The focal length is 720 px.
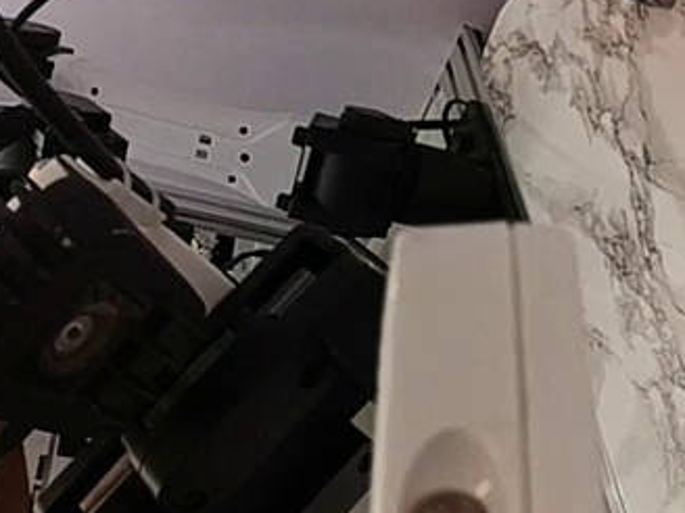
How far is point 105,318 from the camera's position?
0.105m

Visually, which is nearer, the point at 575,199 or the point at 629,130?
the point at 629,130

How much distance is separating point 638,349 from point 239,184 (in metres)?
0.281

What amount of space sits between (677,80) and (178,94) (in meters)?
0.516

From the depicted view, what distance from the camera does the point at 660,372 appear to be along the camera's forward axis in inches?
12.16

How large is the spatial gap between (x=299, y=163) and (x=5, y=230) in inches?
15.90

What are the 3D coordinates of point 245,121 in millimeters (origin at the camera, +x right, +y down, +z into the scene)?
(-67, -90, 481)

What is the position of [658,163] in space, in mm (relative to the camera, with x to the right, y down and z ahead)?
(160, -46, 339)

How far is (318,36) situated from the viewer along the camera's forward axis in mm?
667

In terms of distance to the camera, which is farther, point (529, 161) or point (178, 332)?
point (529, 161)

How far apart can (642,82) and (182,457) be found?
327mm

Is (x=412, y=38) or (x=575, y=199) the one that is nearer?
(x=575, y=199)

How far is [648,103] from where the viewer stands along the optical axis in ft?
1.174

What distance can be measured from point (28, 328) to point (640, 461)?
0.298 m

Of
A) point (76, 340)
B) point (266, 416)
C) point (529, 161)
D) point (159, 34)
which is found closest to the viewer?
point (76, 340)

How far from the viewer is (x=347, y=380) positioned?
166mm

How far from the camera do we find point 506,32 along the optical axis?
57.3 centimetres

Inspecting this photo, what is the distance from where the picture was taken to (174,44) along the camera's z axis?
67.5cm

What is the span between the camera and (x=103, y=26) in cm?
65.9

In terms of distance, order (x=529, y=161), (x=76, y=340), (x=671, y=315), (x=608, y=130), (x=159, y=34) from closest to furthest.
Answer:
(x=76, y=340) < (x=671, y=315) < (x=608, y=130) < (x=529, y=161) < (x=159, y=34)

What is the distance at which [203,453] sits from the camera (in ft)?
0.494

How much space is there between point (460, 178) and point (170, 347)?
407mm

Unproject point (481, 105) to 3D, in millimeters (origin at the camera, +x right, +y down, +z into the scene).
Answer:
(115, -127, 585)
